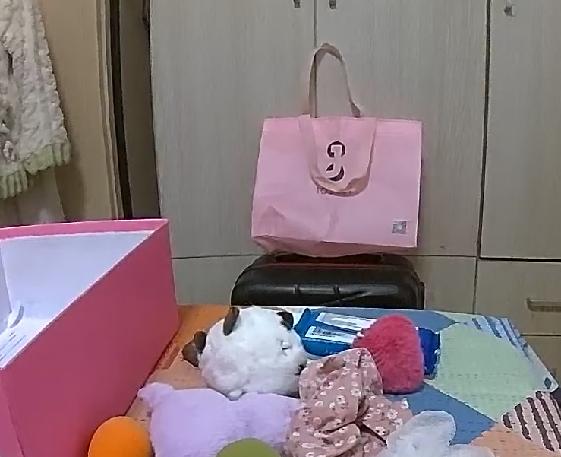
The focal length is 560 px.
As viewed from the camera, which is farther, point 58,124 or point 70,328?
point 58,124

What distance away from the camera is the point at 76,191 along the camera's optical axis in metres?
1.410

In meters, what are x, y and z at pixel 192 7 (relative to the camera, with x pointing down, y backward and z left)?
(-0.479, -1.150, 0.196)

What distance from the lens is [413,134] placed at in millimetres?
1068

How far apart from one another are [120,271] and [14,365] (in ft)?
0.503

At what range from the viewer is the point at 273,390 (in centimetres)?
38.4

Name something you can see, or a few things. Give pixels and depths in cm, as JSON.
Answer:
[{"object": "purple plush", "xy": [210, 424], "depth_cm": 33.5}, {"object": "blue packet", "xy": [328, 325], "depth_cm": 49.6}, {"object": "floral scrunchie", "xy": [343, 432], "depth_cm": 31.4}, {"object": "pink tote bag", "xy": [337, 192], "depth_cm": 107.9}, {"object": "panda plush", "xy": [253, 353], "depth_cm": 38.4}, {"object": "red pom-pom", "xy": [394, 353], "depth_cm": 40.4}]

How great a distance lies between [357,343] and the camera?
422 mm

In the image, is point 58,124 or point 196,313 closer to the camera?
point 196,313

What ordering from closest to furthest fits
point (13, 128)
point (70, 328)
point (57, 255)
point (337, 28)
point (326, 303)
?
point (70, 328) < point (57, 255) < point (326, 303) < point (337, 28) < point (13, 128)

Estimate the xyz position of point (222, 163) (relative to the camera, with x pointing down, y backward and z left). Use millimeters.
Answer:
(-144, -1225, 127)

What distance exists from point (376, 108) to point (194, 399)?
2.982 ft

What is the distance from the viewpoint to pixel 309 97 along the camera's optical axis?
3.813ft

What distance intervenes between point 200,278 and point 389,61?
0.632 m

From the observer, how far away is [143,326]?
1.515ft

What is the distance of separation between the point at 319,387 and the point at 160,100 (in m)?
0.990

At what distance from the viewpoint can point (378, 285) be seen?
40.43 inches

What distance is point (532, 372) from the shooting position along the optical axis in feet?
1.475
